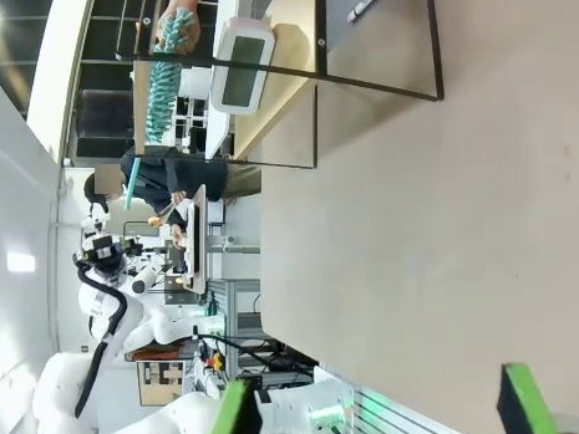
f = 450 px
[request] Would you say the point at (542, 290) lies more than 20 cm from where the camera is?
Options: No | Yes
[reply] Yes
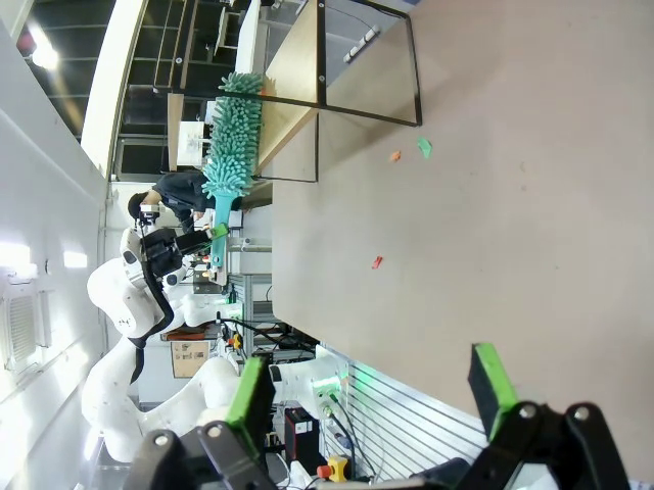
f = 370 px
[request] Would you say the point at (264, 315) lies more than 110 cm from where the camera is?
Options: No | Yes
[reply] Yes
